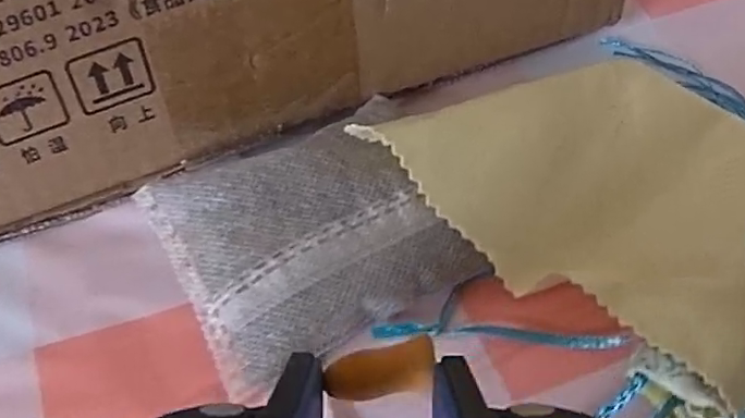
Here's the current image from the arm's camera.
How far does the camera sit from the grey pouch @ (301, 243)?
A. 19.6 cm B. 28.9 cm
A

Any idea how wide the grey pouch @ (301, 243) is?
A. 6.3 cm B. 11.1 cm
A

